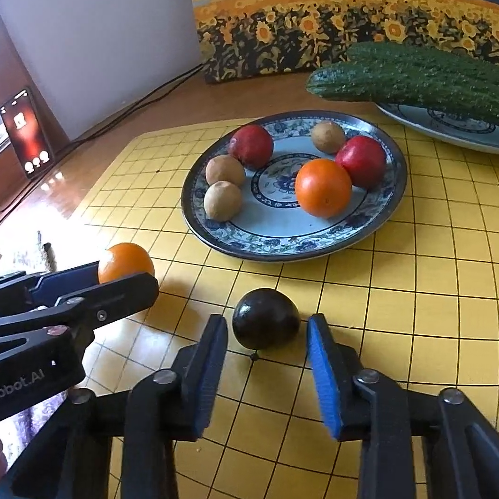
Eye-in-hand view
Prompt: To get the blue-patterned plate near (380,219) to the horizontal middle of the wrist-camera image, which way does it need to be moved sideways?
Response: left

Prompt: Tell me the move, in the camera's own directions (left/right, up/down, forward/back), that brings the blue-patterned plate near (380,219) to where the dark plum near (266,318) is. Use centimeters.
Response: left by 5.8, then down by 4.3, then back by 2.7

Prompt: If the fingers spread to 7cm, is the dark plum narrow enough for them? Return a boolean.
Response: true

